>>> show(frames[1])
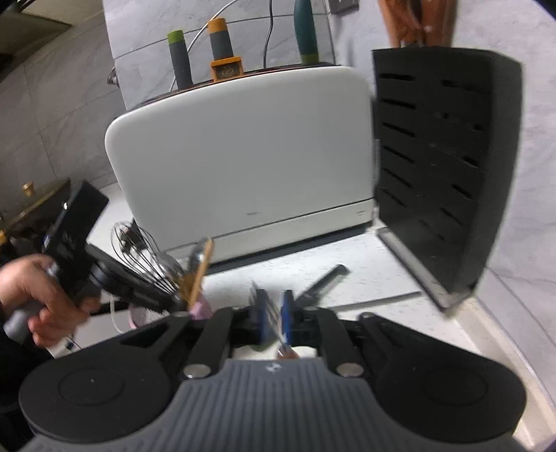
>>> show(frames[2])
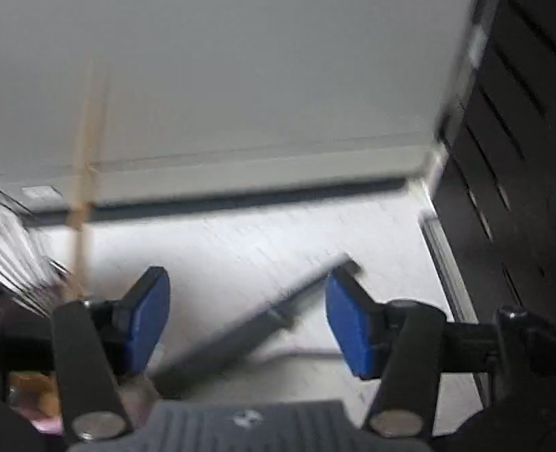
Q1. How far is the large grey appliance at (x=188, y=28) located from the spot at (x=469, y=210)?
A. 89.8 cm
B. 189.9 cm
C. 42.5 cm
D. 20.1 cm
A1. D

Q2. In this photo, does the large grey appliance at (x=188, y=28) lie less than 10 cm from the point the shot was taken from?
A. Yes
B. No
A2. B

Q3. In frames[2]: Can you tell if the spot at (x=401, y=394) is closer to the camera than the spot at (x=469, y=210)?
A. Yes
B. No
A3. A

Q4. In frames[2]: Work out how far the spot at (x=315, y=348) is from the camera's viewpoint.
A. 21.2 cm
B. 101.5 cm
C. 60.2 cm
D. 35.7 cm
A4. D

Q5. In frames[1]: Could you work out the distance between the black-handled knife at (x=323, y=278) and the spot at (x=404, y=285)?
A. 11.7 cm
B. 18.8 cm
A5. A

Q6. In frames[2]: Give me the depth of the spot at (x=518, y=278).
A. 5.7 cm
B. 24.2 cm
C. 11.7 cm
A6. B

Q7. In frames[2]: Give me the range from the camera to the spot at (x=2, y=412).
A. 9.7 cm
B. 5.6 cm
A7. B

